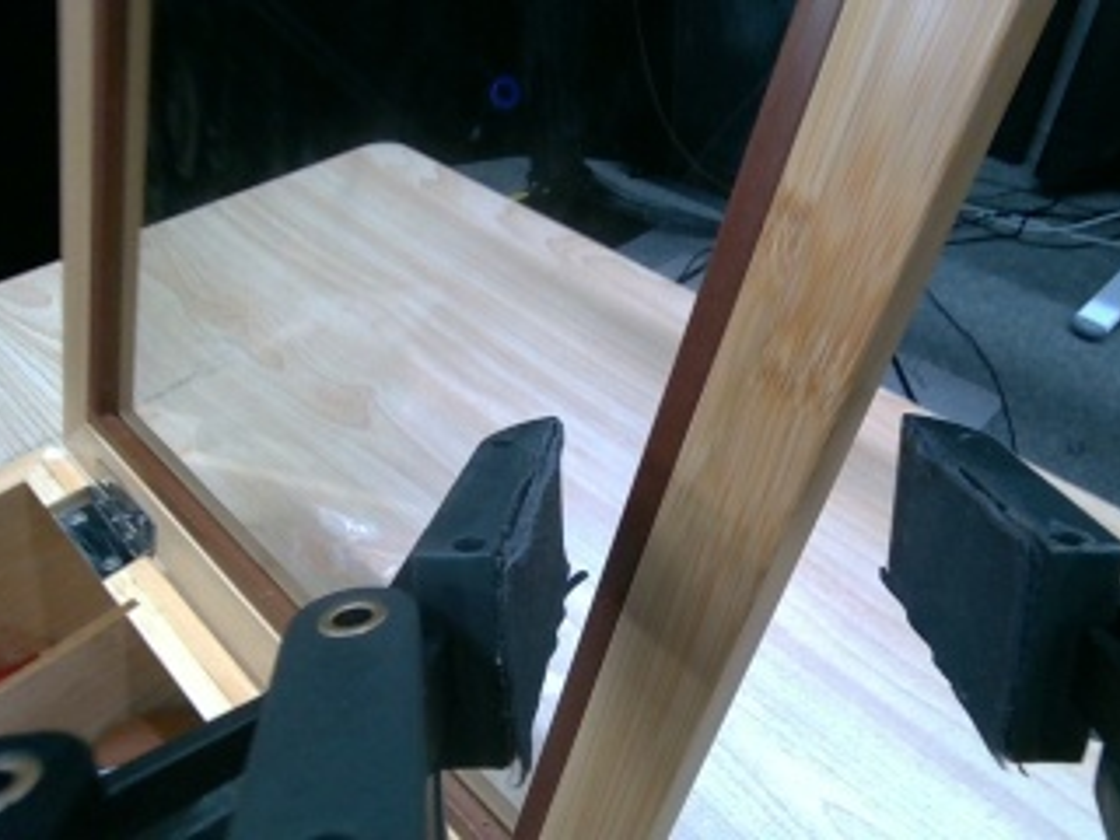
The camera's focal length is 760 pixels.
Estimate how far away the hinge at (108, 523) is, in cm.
20.8
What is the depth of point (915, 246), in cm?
8.2
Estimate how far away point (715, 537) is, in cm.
10.2
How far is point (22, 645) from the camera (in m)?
0.251
